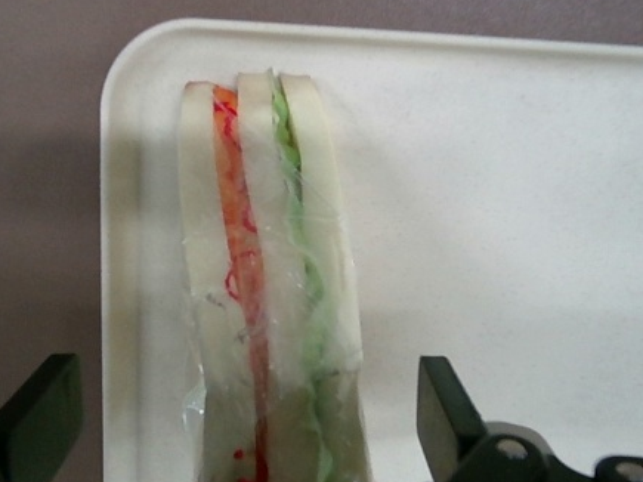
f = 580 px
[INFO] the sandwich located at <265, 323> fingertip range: 14mm
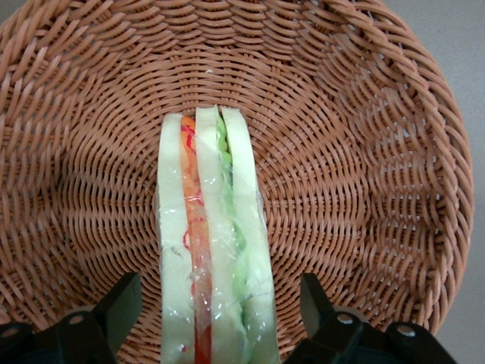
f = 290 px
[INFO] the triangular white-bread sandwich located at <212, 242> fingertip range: 45mm
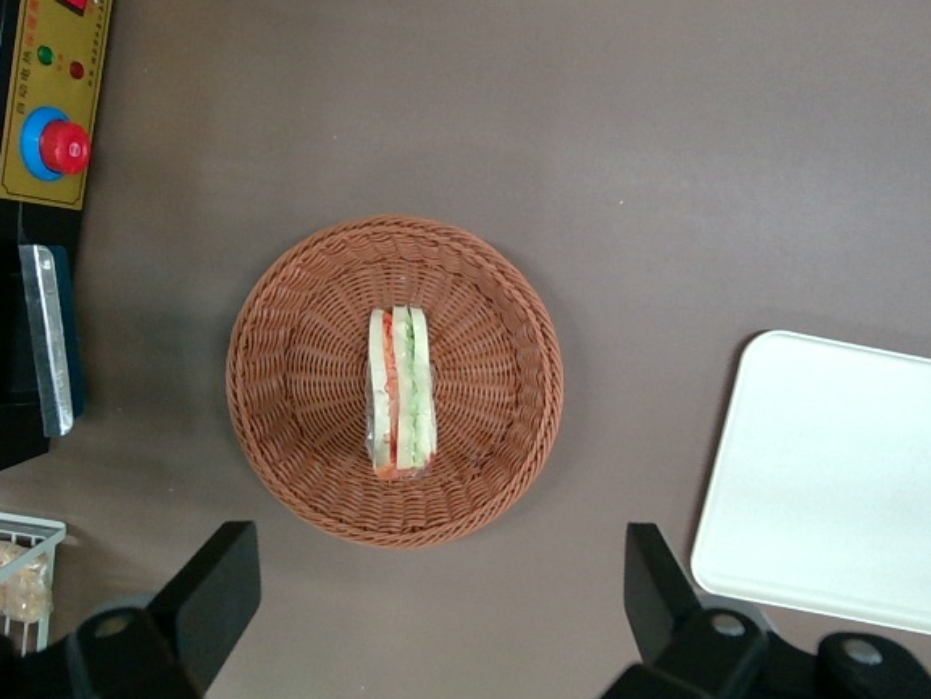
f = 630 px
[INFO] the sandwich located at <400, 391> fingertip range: 349mm
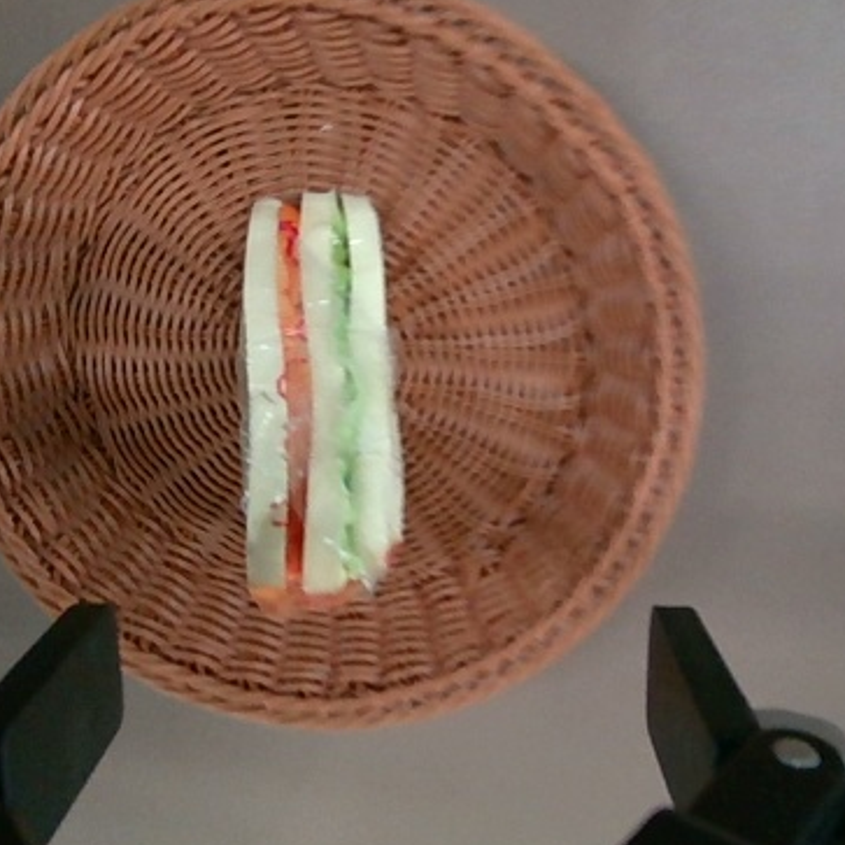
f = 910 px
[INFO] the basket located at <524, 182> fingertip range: 229mm
